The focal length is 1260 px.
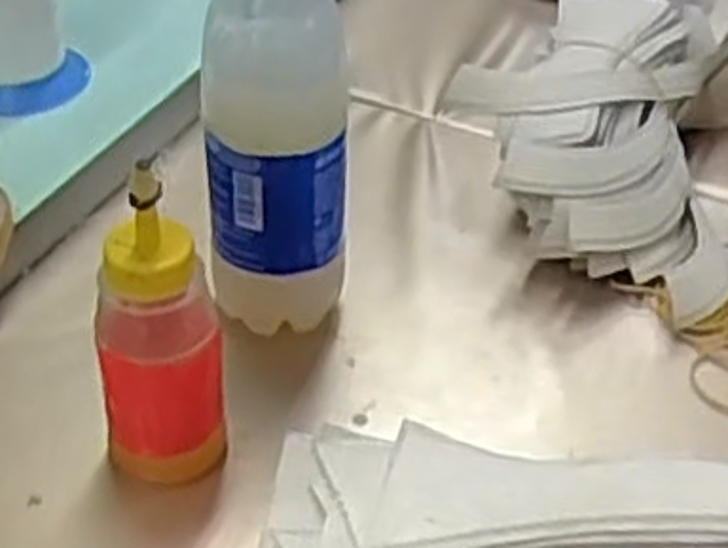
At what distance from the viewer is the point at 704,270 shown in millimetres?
634

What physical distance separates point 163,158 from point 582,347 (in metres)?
0.26

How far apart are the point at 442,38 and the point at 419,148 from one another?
0.20 meters

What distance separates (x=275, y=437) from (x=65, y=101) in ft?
0.89

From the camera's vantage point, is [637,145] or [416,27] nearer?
[637,145]

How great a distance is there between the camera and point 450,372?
59.1cm

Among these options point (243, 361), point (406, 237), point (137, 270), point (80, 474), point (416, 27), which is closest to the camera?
point (137, 270)

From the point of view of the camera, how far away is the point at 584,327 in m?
0.61

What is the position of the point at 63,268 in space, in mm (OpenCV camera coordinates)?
(-156, -3, 649)

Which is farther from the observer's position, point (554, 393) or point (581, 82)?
point (581, 82)

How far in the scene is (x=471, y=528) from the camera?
1.553ft

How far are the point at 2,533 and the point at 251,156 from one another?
0.605 feet

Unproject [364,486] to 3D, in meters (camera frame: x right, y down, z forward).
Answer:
(0.000, 0.080, 0.488)

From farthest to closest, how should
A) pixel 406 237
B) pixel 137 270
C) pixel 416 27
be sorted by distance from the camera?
pixel 416 27 → pixel 406 237 → pixel 137 270

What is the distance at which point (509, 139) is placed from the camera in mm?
654

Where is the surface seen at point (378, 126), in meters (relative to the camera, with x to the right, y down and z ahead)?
(0.009, -0.089, 0.759)

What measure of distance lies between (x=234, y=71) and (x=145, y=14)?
0.37 metres

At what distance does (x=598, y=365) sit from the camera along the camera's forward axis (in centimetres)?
59.5

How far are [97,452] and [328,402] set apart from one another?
0.11 metres

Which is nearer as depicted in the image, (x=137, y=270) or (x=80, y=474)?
(x=137, y=270)

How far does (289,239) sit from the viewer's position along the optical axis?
55.9 centimetres

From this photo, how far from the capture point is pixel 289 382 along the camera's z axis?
591 millimetres

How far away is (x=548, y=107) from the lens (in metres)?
0.65
